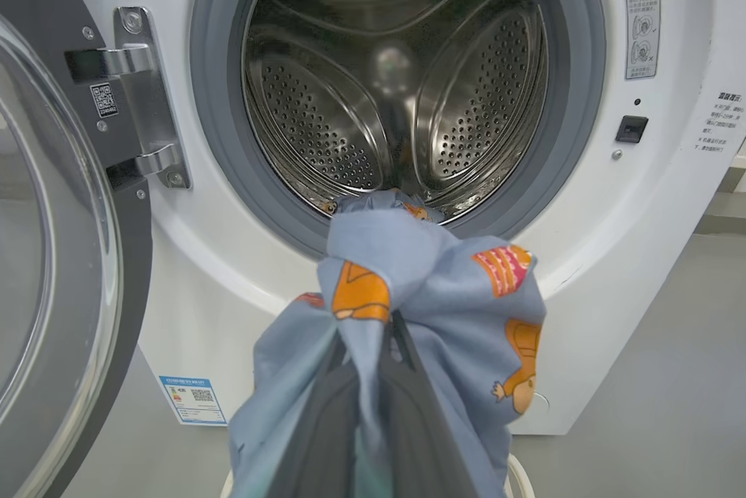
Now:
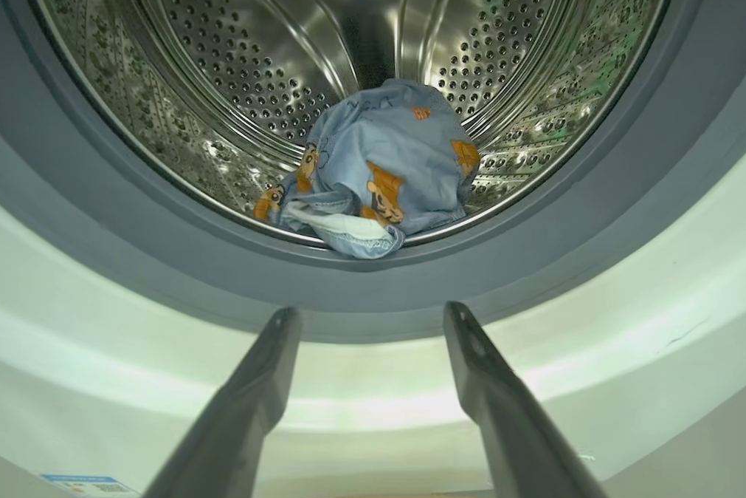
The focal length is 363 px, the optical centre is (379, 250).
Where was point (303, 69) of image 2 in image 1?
[348, 133]
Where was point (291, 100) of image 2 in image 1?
[340, 153]
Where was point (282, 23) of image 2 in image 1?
[338, 103]
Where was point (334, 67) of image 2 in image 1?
[371, 131]
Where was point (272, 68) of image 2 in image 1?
[329, 131]
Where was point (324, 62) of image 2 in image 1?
[365, 128]
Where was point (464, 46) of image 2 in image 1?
[460, 121]
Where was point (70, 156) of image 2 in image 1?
[259, 162]
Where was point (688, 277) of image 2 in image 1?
[563, 238]
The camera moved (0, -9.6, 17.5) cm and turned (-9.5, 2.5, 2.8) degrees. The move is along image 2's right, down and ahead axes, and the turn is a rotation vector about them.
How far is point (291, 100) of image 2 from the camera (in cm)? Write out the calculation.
In image 1: (340, 153)
Lens distortion: small
Without the rotation = (340, 153) rotated by (9.5, -2.5, -2.8) degrees = (314, 87)
Parallax in x = 314 - 291 = 23 px
Pixels from centre = 314 - 379 = -65 px
Depth = (focal length * move right - pixels from centre * move ahead) / parallax = (363 * 0 - (-65) * 17.5) / 23 = (0 - (-1137.5)) / 23 = 1137.5 / 23 = 49.5 cm
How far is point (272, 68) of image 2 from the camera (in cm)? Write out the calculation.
In image 1: (329, 131)
Lens distortion: small
Without the rotation = (329, 131) rotated by (9.5, -2.5, -2.8) degrees = (301, 62)
Parallax in x = 301 - 272 = 29 px
Pixels from centre = 301 - 379 = -78 px
Depth = (focal length * move right - pixels from centre * move ahead) / parallax = (363 * 0 - (-78) * 17.5) / 29 = (0 - (-1365)) / 29 = 1365 / 29 = 47.1 cm
